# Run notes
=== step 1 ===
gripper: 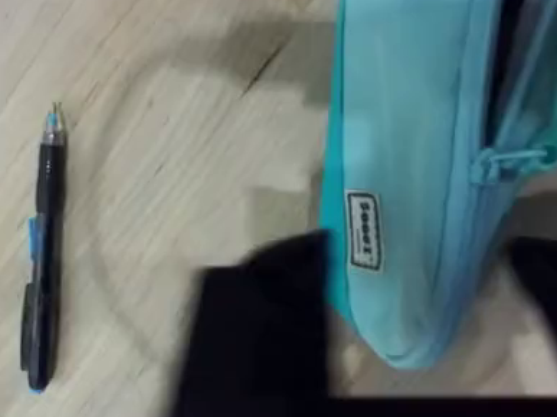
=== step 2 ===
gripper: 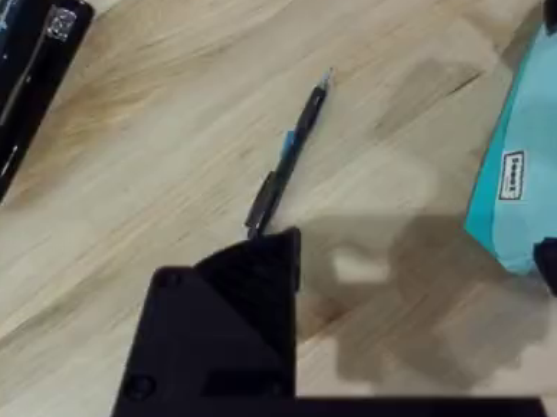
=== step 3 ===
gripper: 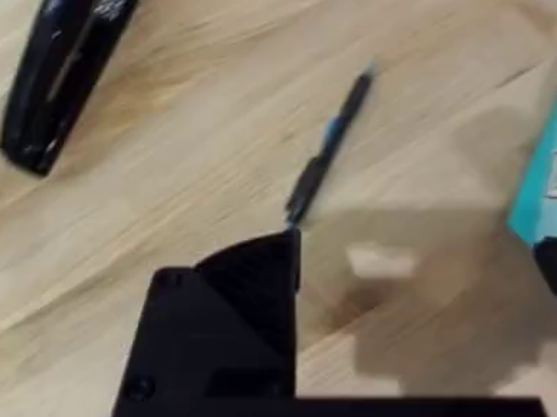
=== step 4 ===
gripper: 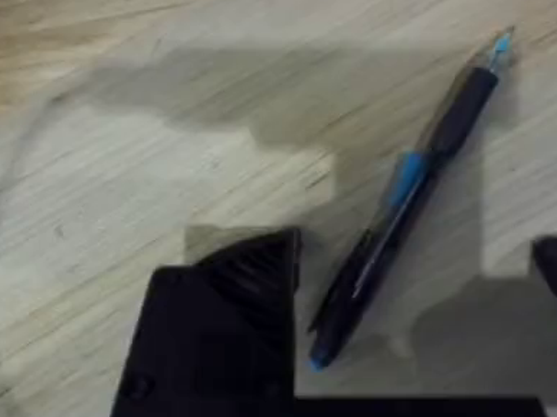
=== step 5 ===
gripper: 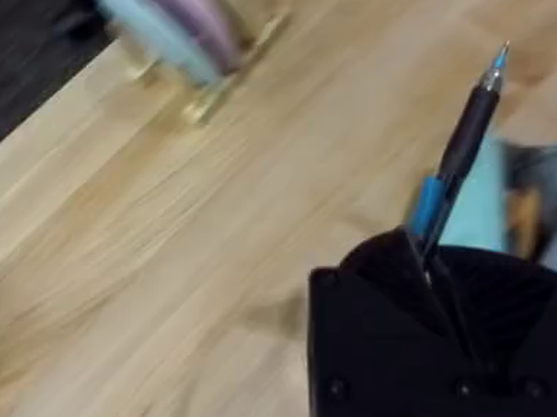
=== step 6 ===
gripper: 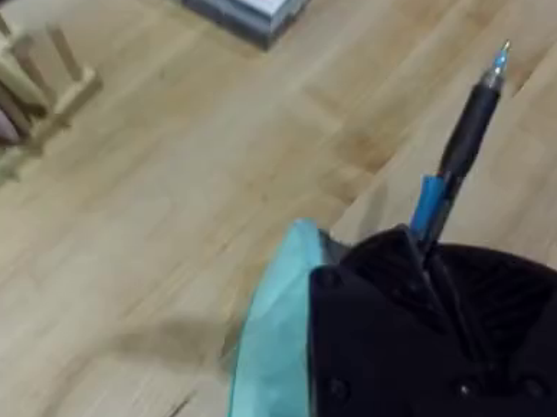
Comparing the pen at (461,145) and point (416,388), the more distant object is the pen at (461,145).
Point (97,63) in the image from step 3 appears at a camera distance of 449 millimetres.
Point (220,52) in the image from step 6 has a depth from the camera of 425 millimetres.
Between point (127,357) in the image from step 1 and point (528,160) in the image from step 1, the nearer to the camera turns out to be point (528,160) in the image from step 1.
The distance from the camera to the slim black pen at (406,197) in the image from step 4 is 197 millimetres.
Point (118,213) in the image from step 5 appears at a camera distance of 434 millimetres.
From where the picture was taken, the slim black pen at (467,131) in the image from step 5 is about 190 millimetres away.
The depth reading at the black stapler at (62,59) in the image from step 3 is 423 millimetres.
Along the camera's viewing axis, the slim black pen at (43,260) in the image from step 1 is 270 millimetres out.
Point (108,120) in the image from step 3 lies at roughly 448 millimetres from the camera.
